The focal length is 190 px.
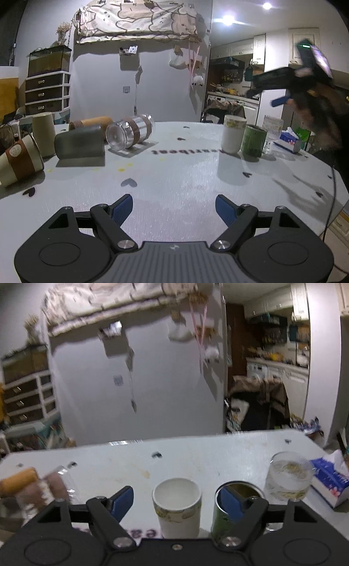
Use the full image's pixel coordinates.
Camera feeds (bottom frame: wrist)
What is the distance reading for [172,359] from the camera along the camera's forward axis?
106.4 cm

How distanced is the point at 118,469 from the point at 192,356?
2.766ft

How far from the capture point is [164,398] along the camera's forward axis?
115.3cm

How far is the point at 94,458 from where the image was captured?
1.646ft

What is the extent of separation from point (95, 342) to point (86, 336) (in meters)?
0.079

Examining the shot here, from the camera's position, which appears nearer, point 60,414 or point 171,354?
point 171,354

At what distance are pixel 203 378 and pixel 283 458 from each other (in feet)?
3.077

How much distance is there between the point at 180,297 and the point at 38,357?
0.916m

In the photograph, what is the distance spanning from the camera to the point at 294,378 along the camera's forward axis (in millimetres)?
1731

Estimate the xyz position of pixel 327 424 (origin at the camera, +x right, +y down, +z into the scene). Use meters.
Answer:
(1.397, -0.042, 1.279)

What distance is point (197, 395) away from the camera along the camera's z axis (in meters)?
1.155

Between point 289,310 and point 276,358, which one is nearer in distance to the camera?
point 289,310

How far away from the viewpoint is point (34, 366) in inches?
32.74

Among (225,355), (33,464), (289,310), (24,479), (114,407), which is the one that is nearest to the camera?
(24,479)

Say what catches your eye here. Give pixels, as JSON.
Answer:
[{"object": "green tin can", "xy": [225, 516]}, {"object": "leafy band", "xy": [177, 515]}]

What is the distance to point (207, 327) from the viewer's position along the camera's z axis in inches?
38.71

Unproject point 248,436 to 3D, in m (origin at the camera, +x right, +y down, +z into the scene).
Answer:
(0.242, 0.035, 0.575)

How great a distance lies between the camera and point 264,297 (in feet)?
6.585
